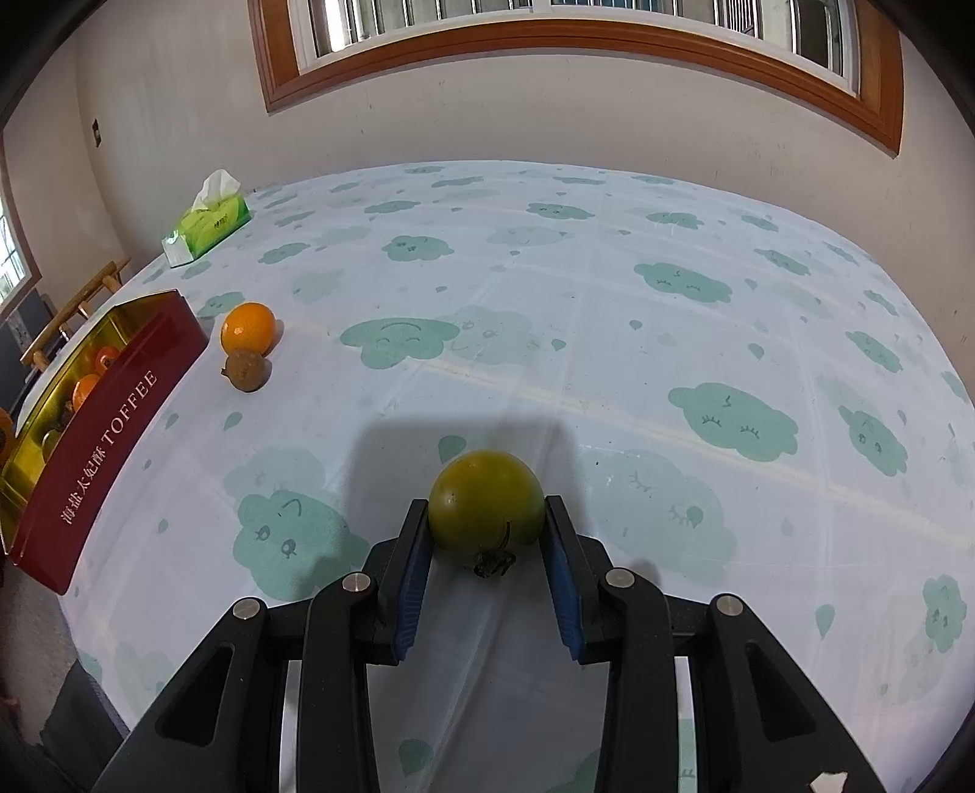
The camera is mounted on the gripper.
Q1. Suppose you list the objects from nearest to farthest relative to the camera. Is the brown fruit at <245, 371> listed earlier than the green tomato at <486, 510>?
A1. no

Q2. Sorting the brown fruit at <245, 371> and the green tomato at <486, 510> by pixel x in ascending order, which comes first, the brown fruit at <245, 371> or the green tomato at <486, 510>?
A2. the brown fruit

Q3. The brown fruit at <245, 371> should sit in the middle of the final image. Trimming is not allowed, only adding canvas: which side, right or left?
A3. left

